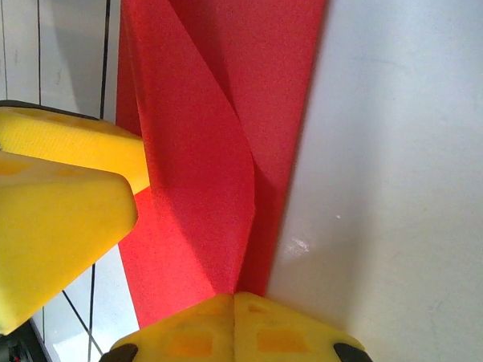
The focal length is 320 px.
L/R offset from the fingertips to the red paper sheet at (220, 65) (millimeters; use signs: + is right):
-4
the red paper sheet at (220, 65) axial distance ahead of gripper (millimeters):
31
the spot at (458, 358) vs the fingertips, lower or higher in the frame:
lower
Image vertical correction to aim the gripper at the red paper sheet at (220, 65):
up
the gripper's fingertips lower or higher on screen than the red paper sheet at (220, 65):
lower
